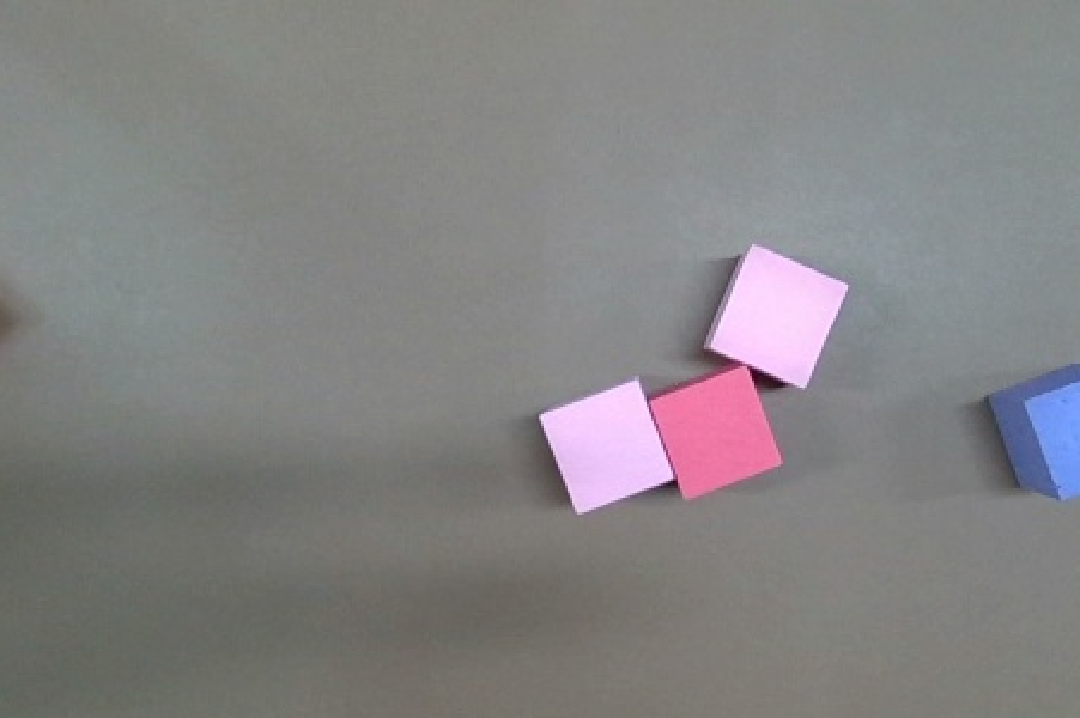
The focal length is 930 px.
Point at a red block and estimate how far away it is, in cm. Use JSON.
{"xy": [714, 431], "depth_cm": 51.8}
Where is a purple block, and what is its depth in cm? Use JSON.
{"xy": [1074, 431], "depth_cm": 51.6}
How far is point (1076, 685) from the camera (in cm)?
59.1
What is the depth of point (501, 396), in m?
0.577
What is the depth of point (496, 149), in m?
0.565
